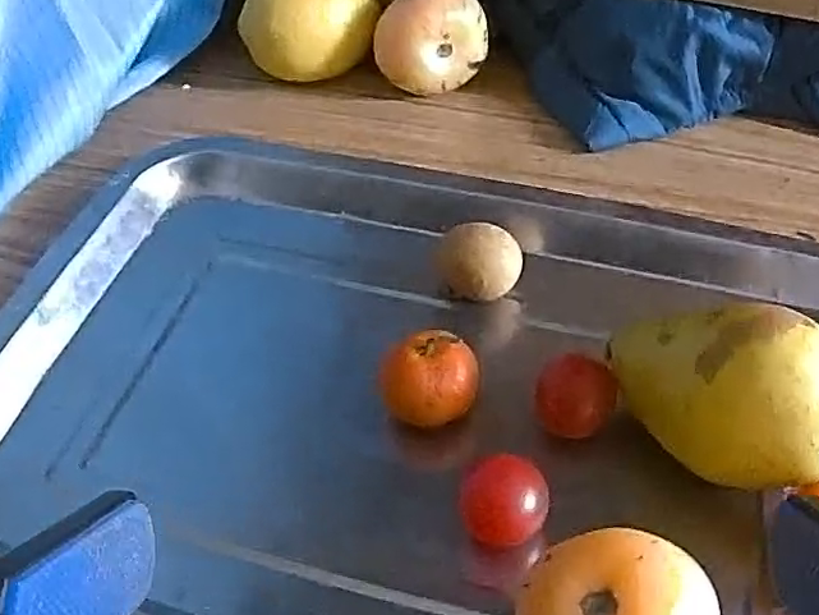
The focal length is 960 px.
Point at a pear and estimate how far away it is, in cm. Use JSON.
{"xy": [744, 391], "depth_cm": 23.6}
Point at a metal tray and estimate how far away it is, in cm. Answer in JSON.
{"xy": [197, 339], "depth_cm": 31.1}
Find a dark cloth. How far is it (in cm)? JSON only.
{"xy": [624, 68], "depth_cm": 38.5}
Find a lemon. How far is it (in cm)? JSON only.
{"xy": [311, 15], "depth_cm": 39.7}
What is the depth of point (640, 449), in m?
0.276
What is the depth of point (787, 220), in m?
0.354
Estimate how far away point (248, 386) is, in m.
0.296
